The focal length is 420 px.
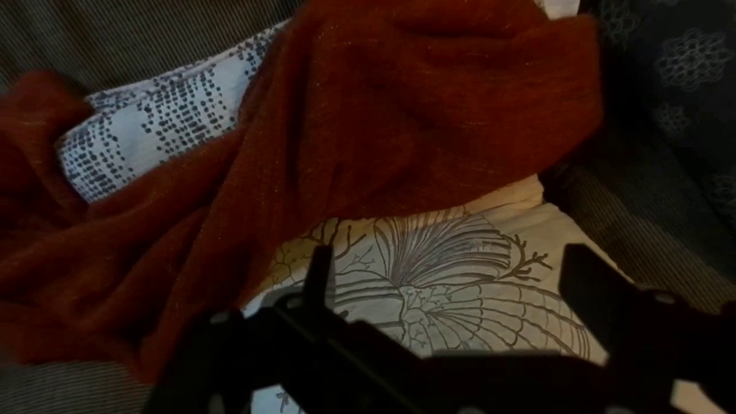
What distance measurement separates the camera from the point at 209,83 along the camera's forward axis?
1.442 ft

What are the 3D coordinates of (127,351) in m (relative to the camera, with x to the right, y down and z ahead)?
(-0.291, 0.169, 0.507)

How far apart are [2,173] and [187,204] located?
25.2cm

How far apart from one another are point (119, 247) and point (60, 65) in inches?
10.89

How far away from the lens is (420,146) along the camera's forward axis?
16.60 inches

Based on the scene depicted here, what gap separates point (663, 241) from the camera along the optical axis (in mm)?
572

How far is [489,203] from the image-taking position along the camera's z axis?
1.597 feet

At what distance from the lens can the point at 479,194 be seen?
0.44 metres

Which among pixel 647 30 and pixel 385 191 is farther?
pixel 647 30

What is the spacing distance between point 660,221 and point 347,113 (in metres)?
0.47

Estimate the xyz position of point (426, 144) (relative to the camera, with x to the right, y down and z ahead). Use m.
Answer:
(0.055, -0.066, 0.421)

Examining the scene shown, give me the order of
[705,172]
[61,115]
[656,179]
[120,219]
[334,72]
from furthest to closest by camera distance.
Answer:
[656,179] → [705,172] → [61,115] → [120,219] → [334,72]

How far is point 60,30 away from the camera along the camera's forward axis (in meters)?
0.51

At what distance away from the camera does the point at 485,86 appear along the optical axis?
430 millimetres

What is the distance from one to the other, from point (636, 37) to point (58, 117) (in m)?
0.71

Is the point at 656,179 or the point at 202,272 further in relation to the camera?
the point at 656,179

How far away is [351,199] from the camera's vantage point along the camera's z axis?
43.4cm

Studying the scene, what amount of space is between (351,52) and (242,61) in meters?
0.13

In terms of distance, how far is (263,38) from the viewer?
451 millimetres

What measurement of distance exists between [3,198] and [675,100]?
0.81 metres

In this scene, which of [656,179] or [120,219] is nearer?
[120,219]

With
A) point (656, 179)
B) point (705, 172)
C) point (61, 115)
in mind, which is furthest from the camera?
point (656, 179)

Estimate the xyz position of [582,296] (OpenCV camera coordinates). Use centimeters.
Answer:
(7.3, 3.0, 14.5)
